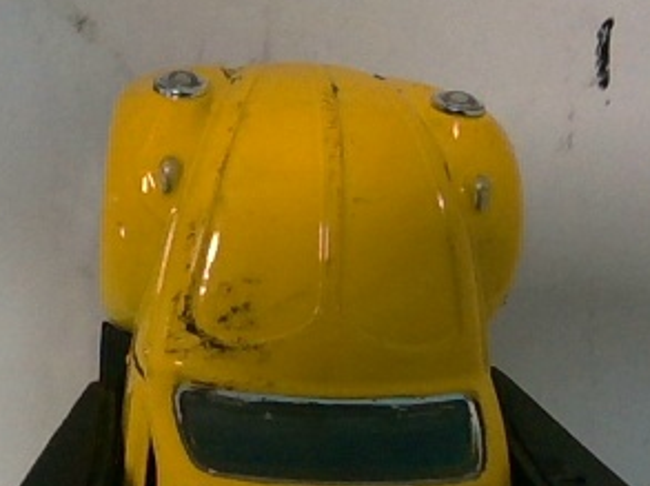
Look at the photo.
Q1. Please identify which of point (x=185, y=118) and point (x=32, y=369) is nearest the camera.
A1. point (x=185, y=118)

Q2. Please identify which of point (x=624, y=351) and point (x=358, y=280) is nearest the camera.
A2. point (x=358, y=280)

Q3. I want to know how far point (x=473, y=120) is from point (x=205, y=387). (Unit: centimetres) Leave out the unit.
A3. 3.9

Q4. depth of point (x=205, y=387)
(Unit: centimetres) Leave out the unit.
A4. 8.0

Q5. Please give distance of point (x=331, y=371) from point (x=624, y=351). (Unit: centimetres) Leave out the unit.
A5. 6.6

Q6. please estimate depth for point (x=473, y=120)
(Unit: centimetres) Leave out the unit.
A6. 9.4

Q7. Give the 3D distance separating point (x=32, y=369) and point (x=358, y=280). (Unit: centimetres) Leave out the unit.
A7. 4.8

Q8. In this image, is point (x=331, y=371) over 20 cm away from the camera? (Y/N)
A8. N

